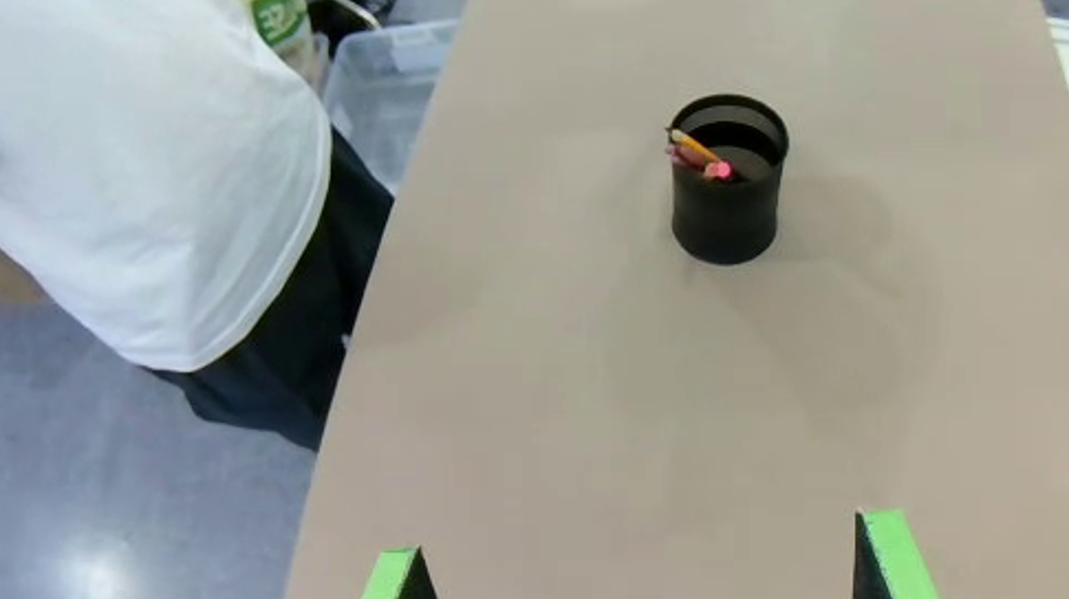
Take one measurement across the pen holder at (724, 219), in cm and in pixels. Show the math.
True span ≈ 12.3 cm
Edges: (729, 95), (729, 263)
Span in pixels = 263 − 95 = 168 px
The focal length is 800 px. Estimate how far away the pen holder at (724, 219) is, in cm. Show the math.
Depth = focal length × true span / span in pixels = 800 × 12.3 / 168 = 58.6 cm
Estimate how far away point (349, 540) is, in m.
0.52
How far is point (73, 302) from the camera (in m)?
0.63
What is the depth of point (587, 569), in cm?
50.2
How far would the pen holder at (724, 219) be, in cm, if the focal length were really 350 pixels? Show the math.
Depth = focal length × true span / span in pixels = 350 × 12.3 / 168 = 25.6 cm
